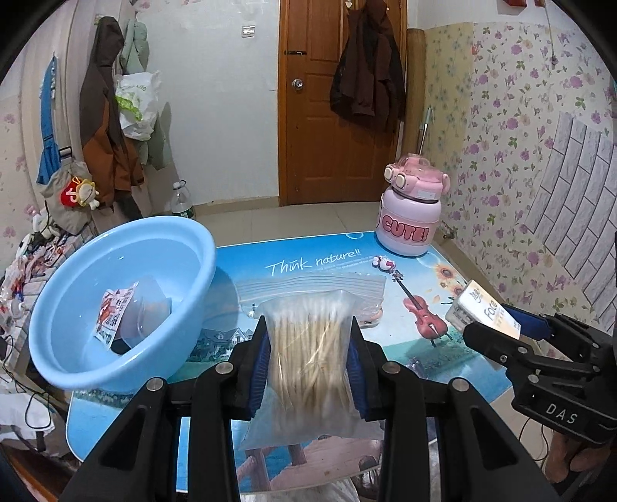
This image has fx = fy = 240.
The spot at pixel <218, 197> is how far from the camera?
It's 155.8 cm away.
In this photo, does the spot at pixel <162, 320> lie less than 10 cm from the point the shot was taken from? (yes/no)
no
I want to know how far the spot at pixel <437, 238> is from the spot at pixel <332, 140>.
~95.8 cm
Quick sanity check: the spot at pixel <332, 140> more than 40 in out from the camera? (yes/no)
yes
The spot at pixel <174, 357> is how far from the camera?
16.8 cm from the camera.
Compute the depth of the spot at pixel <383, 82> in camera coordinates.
Around 108.1 cm.
